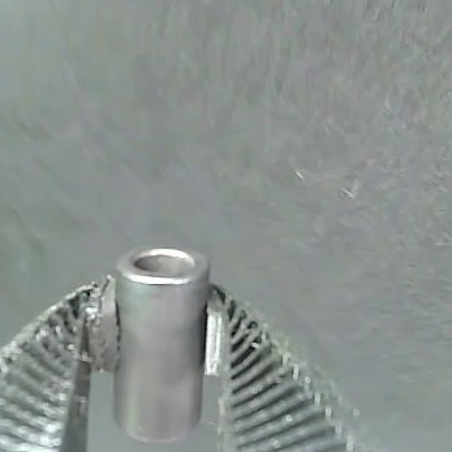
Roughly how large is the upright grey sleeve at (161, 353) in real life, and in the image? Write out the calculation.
True span ≈ 4.2 cm
Edges: (160, 442), (163, 249)
Span in the image = √((163 − 160)² + (442 − 249)²) = 193 px
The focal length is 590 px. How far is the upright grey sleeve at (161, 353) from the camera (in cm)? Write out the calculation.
Distance from the camera = focal length × true span ÷ span in the image = 590 × 4.2 ÷ 193 = 12.8 cm
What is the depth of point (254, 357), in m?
0.109
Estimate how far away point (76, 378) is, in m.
0.101
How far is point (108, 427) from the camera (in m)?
0.218
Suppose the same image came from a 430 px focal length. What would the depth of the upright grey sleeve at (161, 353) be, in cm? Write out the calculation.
Distance from the camera = focal length × true span ÷ span in the image = 430 × 4.2 ÷ 193 = 9.4 cm
